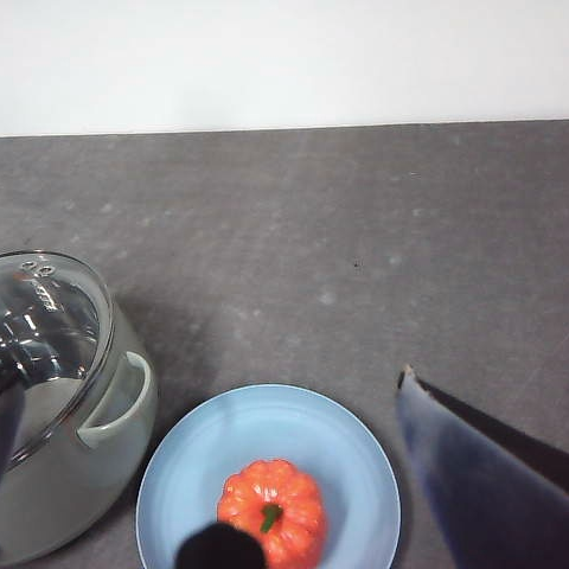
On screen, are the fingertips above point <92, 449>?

yes

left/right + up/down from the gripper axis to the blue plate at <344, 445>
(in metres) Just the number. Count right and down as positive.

(0.109, 0.210)

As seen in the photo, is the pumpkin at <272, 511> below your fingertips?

yes

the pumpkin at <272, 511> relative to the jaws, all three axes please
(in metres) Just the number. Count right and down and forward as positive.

(0.041, 0.204, 0.168)

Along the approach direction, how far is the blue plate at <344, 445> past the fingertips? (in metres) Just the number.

0.245

